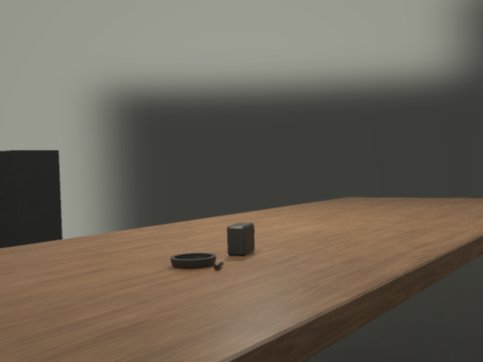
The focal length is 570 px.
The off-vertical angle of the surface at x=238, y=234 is 0°.
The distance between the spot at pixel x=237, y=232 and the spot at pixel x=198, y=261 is 92mm.
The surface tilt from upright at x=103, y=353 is 90°.
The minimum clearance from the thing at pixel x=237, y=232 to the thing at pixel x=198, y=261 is 43mm.
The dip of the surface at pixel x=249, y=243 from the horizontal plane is 90°.
